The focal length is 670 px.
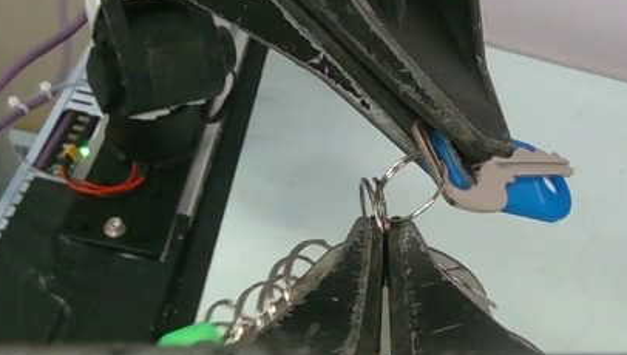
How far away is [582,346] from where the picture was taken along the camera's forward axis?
50.4 centimetres

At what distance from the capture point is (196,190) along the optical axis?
528 mm

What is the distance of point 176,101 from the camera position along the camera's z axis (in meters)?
0.444

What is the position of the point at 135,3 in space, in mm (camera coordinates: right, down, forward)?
(-111, -110, 429)

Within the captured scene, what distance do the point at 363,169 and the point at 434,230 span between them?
82mm

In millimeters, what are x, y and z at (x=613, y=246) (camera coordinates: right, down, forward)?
(269, 62, 570)

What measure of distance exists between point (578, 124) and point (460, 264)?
0.778 ft

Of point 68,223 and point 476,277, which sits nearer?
point 68,223

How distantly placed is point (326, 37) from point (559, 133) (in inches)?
21.80

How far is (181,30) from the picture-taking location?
434 mm

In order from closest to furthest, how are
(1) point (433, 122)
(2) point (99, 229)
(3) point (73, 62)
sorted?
(1) point (433, 122) < (2) point (99, 229) < (3) point (73, 62)

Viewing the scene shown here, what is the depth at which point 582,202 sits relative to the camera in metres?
0.595

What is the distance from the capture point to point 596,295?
1.754ft

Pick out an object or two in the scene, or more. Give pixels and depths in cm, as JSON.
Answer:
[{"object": "blue-capped key", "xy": [518, 187], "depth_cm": 14.8}]

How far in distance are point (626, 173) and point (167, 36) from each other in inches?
17.97

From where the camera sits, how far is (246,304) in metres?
0.485

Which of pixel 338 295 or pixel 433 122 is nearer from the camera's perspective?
pixel 338 295

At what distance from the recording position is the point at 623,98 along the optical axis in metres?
0.701
